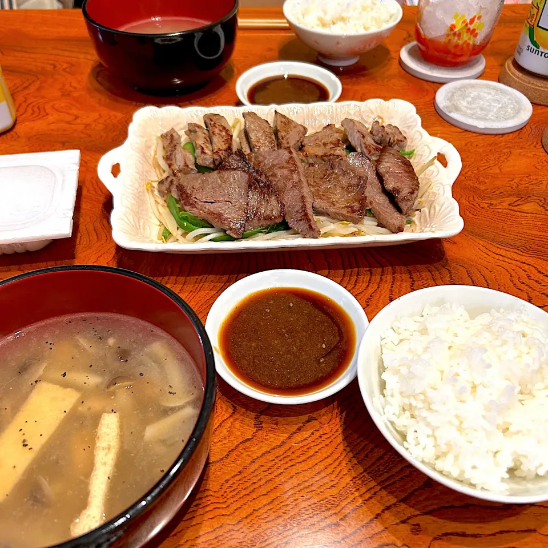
Question: Taking depth into account, what's the distance between the white ceramic coaster at (x=482, y=106) and the small white sauce dish at (x=292, y=282)? (in centimetres)
Answer: Approx. 28.8 cm.

Question: Using depth, how far is the brown dipping sauce at (x=287, y=341) from the grilled beef slice at (x=289, y=187)? (in centimetres)
Answer: Approx. 12.9 cm.

Question: Give me the depth of the grilled beef slice at (x=289, y=187). (in centimetres)
Answer: Approx. 51.3 cm.

Question: Looking at this photo, what's the depth of the small white sauce dish at (x=292, y=282)? (in centimetres)
Answer: Approx. 46.8 cm.

Question: For my depth test, please say which of the brown dipping sauce at (x=287, y=341) and the white ceramic coaster at (x=482, y=106) is the farther object.
Answer: The white ceramic coaster.

Question: Not the pixel distance, the real one: how far is the fried tofu strip at (x=100, y=474) from pixel (x=357, y=328)? (in centimetres)
Answer: Approx. 17.9 cm.

Question: From where this photo was taken, how far away is the fried tofu strip at (x=100, y=474)? (in centimetres)
Answer: Approx. 34.3 cm.

